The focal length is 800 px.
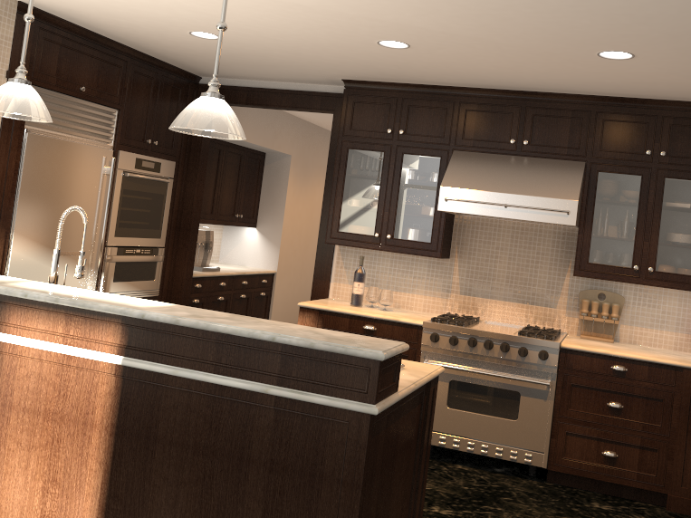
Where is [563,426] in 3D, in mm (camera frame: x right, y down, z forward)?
(1403, 1074, 5187)

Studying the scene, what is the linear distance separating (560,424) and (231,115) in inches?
124

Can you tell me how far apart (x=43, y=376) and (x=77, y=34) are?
287 cm

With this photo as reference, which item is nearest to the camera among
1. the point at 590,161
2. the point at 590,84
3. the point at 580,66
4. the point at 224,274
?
the point at 580,66

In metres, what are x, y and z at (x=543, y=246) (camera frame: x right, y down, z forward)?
(1.45, -0.09, 5.80)

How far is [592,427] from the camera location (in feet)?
16.8

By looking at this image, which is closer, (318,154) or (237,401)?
(237,401)

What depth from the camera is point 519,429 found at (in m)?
5.26

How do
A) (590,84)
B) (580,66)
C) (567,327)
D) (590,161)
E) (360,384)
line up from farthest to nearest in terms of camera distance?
(567,327) > (590,161) > (590,84) > (580,66) > (360,384)

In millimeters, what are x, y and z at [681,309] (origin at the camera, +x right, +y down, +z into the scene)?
(2327, 348, 5498)

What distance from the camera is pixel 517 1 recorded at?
137 inches

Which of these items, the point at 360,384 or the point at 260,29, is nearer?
the point at 360,384

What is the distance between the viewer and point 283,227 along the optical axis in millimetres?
8678

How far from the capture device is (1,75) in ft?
15.5

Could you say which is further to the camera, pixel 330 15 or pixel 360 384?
pixel 330 15

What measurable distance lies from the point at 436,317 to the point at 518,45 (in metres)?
2.04

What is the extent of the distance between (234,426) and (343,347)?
52 centimetres

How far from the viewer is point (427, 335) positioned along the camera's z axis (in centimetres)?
543

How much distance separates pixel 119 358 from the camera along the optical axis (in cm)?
310

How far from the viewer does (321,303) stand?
19.2ft

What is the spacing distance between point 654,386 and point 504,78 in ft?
7.15

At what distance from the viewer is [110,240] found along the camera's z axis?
5.92 meters

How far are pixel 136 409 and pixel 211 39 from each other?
284cm
